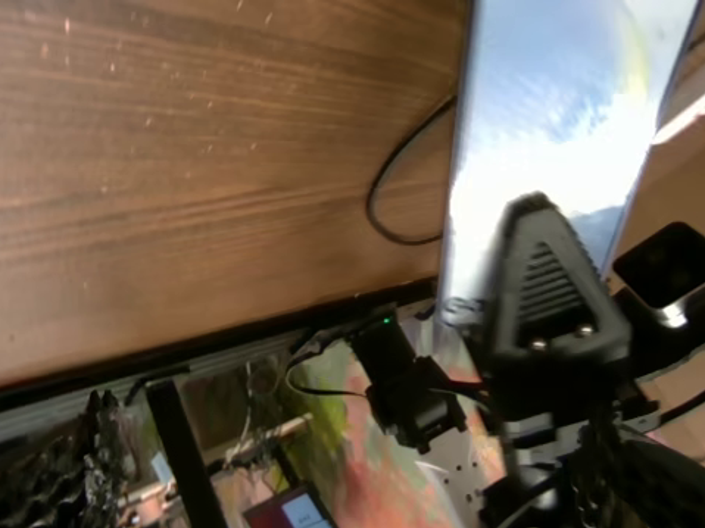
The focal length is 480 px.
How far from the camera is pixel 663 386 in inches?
33.94

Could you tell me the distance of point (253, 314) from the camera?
439 mm

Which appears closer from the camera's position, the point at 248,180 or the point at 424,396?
the point at 248,180

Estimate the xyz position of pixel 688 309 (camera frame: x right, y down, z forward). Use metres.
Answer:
(0.156, 0.021, 0.219)

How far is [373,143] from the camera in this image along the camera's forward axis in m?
0.28

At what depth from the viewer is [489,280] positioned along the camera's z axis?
0.20 m

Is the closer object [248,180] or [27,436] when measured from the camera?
[248,180]

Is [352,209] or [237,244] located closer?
[237,244]

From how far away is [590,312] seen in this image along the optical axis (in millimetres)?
198

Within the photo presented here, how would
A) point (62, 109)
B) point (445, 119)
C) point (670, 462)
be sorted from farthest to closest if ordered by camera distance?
point (445, 119)
point (62, 109)
point (670, 462)

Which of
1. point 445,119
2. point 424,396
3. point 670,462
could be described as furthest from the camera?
point 424,396

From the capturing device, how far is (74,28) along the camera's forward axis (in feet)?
0.47

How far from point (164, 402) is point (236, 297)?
120mm

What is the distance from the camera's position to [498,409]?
208 mm

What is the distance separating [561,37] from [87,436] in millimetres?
168

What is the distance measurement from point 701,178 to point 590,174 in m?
0.77

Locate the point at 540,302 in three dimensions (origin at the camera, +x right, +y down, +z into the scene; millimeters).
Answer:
(78, 16, 196)

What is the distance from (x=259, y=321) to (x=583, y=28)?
374 mm

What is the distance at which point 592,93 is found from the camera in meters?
0.16

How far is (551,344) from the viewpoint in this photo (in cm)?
20.5

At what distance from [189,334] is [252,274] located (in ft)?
0.31

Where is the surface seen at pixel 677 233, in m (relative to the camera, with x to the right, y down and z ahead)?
(0.163, -0.016, 0.237)

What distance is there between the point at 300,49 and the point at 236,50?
0.03m
